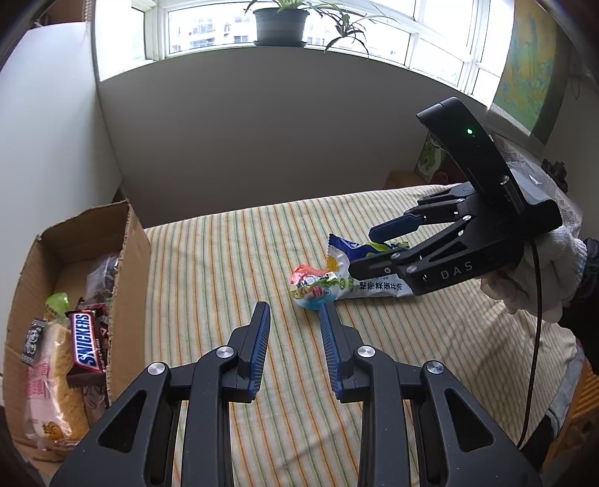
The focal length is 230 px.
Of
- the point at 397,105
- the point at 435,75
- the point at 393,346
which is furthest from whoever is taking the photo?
the point at 435,75

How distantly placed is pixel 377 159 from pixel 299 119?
1.179 feet

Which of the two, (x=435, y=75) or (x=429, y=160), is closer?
(x=429, y=160)

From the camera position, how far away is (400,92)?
0.58m

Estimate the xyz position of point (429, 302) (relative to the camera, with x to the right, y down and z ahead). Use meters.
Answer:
(0.138, 0.055, 0.204)

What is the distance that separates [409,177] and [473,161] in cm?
88.4

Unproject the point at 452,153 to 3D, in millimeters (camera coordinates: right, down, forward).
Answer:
(89, -54, 100)

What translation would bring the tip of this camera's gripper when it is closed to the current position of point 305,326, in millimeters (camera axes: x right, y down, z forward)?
(9, 29, 53)

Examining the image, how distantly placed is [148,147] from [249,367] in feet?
2.18

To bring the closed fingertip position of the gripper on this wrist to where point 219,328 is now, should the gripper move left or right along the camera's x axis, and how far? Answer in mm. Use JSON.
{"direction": "left", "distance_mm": 62}

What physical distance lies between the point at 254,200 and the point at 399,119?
597mm

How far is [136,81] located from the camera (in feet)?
1.15

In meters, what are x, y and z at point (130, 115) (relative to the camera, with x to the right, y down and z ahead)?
(-0.432, -0.347, 0.409)

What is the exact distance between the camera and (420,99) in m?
0.61

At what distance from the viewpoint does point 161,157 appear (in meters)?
0.54

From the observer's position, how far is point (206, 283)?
200 millimetres

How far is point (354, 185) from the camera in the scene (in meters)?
0.85

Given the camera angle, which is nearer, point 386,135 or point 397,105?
point 397,105

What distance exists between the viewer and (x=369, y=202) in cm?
29.3

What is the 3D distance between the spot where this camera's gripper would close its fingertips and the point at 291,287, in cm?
6.3

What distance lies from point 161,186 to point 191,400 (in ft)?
2.34

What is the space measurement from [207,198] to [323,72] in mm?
526

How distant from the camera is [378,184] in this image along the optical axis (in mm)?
883

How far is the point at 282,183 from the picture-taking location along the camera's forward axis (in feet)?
2.46

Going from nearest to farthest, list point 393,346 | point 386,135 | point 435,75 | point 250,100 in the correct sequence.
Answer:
1. point 393,346
2. point 250,100
3. point 386,135
4. point 435,75

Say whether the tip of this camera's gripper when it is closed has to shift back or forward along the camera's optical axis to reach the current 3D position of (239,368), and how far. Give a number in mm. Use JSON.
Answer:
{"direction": "back", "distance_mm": 59}

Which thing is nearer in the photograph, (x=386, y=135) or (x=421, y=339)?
(x=421, y=339)
